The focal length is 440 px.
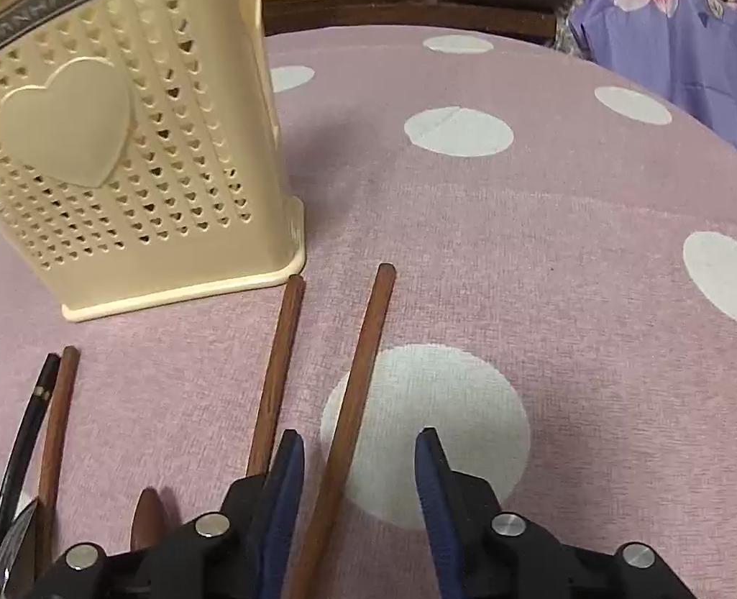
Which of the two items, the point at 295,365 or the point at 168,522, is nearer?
the point at 168,522

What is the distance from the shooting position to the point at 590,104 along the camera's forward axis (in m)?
0.302

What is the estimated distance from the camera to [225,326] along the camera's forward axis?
0.602 ft

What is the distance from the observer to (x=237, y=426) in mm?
152

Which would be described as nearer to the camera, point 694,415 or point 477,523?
point 477,523

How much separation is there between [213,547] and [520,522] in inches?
2.34

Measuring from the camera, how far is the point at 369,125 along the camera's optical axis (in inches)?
11.26

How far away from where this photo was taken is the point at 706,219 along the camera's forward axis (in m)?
0.206

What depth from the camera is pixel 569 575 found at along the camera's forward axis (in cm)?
6.0

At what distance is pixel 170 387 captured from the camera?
0.543 ft

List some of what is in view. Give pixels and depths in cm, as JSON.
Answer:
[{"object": "pink polka-dot tablecloth", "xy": [574, 224], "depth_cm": 20.7}, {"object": "long brown wooden chopstick", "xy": [350, 412], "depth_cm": 15.0}]

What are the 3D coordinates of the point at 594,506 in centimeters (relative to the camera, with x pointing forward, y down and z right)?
(12.0, 6.7, 7.5)

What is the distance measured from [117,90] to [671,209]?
0.276 metres

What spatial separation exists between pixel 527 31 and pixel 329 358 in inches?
24.78

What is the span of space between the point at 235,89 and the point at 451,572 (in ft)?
0.472

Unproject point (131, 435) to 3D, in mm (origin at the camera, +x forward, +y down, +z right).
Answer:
(152, 53, -94)

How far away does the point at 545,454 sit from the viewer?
13.5 cm
